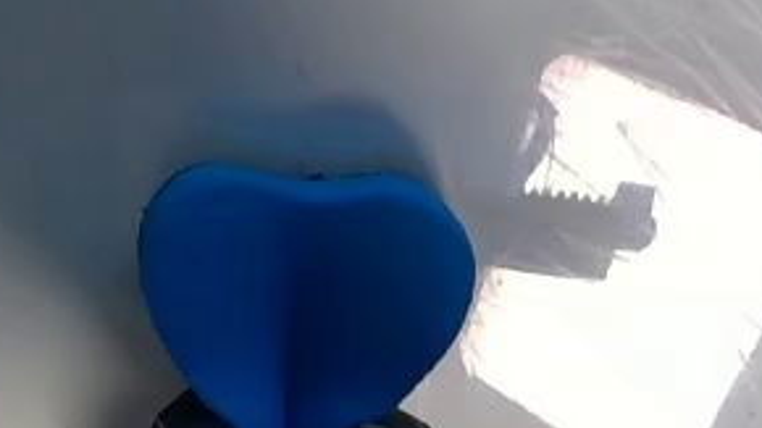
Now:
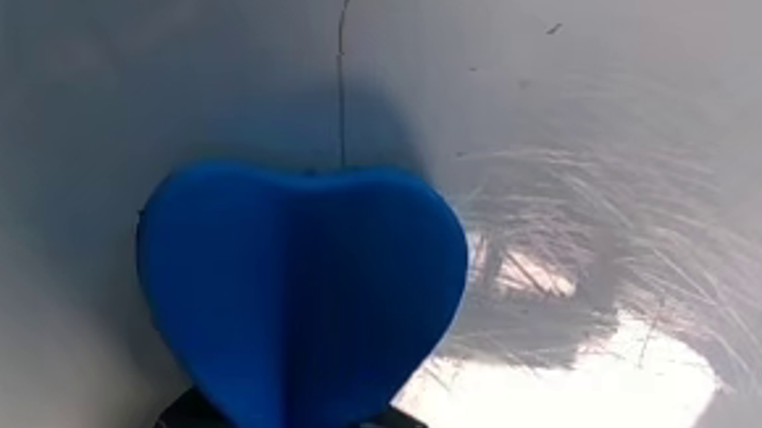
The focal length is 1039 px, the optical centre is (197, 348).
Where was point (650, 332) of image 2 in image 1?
out of view
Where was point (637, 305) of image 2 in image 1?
out of view
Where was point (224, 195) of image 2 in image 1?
moved
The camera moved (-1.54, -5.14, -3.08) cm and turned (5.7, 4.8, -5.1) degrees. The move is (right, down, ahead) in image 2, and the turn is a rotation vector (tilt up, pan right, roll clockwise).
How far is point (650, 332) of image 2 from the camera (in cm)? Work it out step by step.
Match in image 1: out of view, so can't triangulate
Depth by eye: about 13.6 cm
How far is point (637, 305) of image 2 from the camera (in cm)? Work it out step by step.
Match in image 1: out of view, so can't triangulate
Depth by eye: about 13.5 cm
